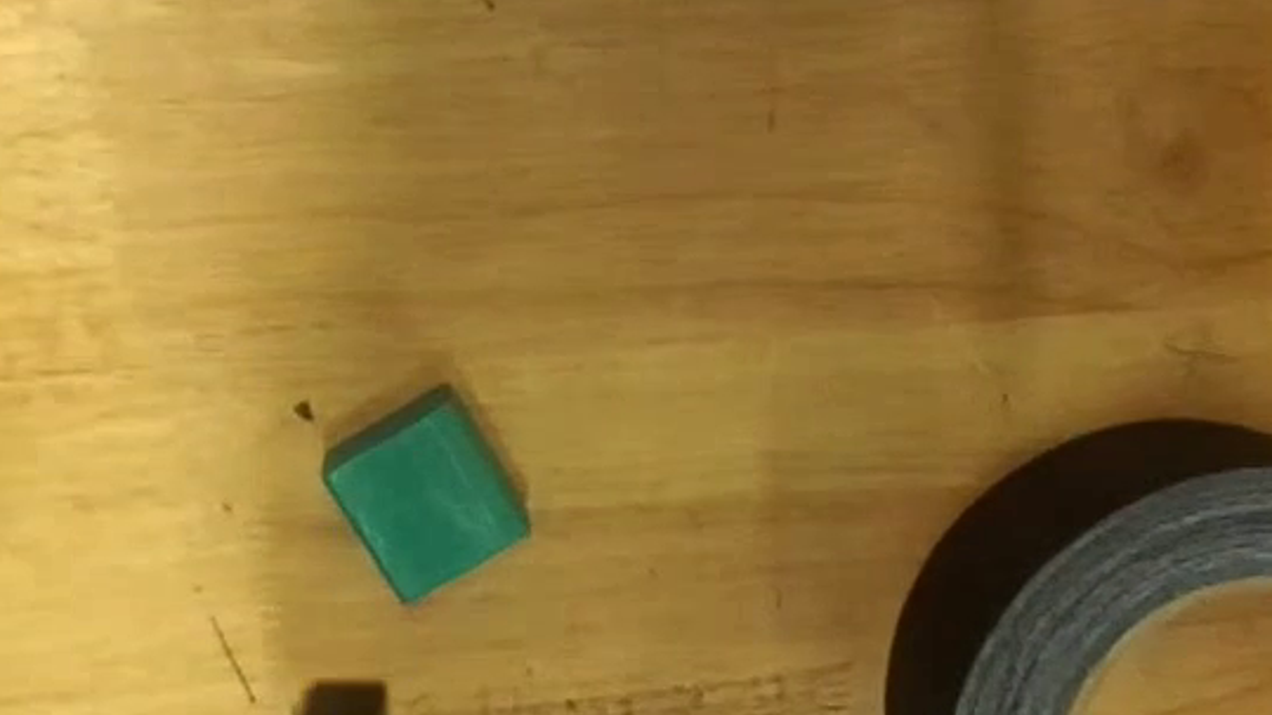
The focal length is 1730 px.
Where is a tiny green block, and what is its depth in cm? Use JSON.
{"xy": [416, 480], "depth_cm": 36.0}
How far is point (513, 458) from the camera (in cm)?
38.6
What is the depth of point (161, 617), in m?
0.390
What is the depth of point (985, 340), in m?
0.387
